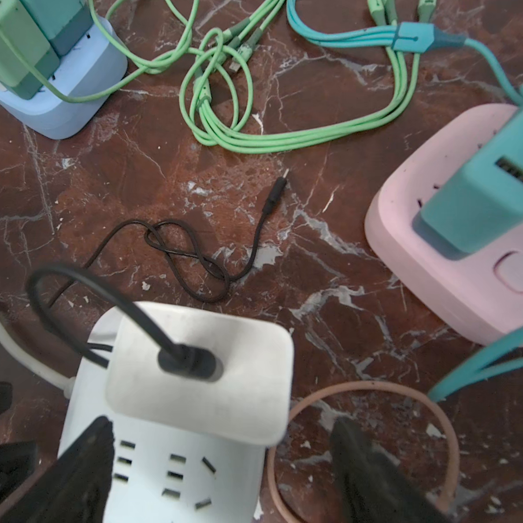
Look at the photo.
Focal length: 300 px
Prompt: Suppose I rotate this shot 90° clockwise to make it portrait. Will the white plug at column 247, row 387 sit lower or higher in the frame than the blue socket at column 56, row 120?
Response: Lower.

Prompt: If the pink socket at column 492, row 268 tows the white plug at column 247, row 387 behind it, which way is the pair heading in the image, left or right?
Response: Right.

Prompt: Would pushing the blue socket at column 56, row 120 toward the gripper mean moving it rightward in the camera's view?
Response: Yes.

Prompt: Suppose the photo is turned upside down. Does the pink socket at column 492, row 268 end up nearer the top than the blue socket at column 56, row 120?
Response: Yes.

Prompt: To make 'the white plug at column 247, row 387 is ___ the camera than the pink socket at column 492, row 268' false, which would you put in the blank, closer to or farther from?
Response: Farther from.

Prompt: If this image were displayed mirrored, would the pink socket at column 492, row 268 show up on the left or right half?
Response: Left.

